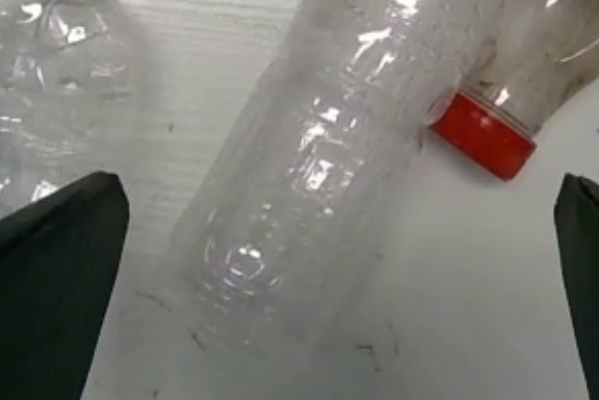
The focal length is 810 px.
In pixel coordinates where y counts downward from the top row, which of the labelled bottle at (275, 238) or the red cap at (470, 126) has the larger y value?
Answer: the labelled bottle
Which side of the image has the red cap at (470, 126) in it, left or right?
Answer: right
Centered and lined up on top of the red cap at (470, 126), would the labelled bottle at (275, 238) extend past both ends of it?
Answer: yes
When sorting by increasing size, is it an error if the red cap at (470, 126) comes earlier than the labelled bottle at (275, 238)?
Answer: no
